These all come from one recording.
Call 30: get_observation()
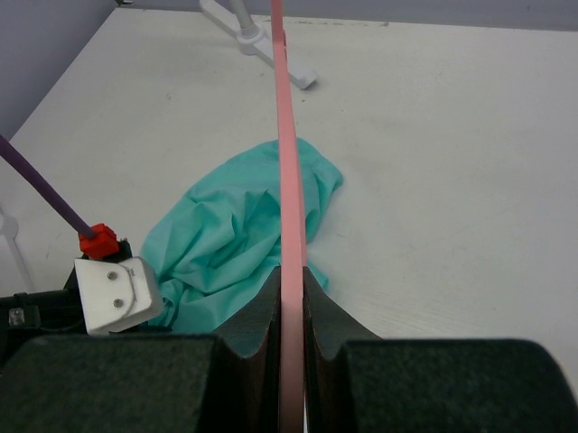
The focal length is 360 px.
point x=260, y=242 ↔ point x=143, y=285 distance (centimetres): 20.3
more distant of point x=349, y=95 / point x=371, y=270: point x=349, y=95
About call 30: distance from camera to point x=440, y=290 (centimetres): 41.7
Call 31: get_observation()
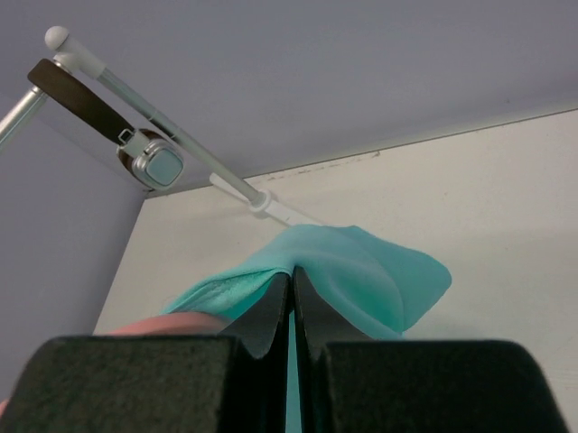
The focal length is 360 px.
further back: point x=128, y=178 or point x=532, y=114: point x=128, y=178
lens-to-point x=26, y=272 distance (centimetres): 75.5
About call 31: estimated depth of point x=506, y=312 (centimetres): 44.6
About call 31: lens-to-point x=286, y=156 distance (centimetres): 78.3
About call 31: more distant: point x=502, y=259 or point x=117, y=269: point x=117, y=269
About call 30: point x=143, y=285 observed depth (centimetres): 24.3
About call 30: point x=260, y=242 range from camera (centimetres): 43.6
